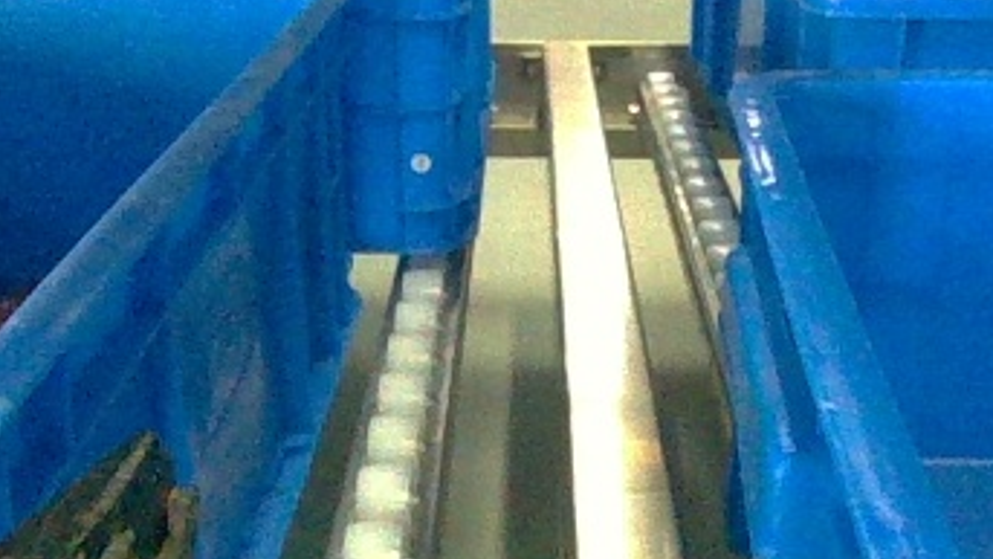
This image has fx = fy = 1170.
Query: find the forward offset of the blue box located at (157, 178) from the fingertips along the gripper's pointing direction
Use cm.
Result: 18.7
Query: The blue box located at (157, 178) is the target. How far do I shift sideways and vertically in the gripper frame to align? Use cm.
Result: 11.5 to the left, then 7.1 down
